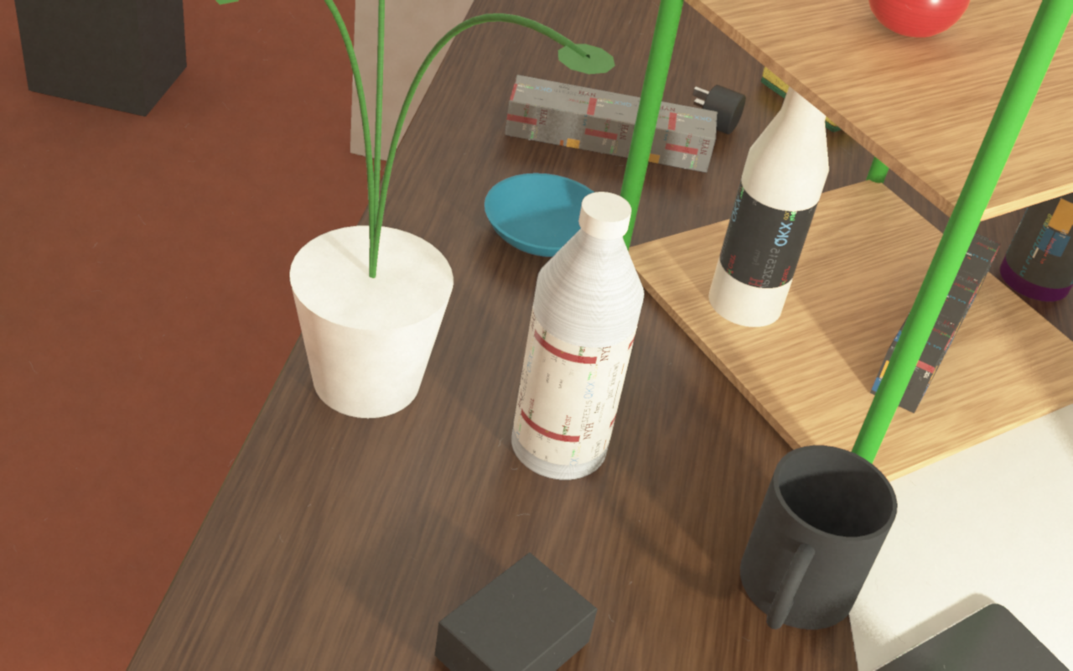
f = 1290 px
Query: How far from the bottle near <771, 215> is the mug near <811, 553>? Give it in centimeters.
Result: 28.6 centimetres
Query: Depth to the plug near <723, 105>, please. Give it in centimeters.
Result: 122.6 centimetres
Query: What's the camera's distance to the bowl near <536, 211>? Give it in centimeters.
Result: 111.1 centimetres
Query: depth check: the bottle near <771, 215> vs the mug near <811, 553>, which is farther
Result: the bottle
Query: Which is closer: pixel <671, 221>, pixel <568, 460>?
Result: pixel <568, 460>
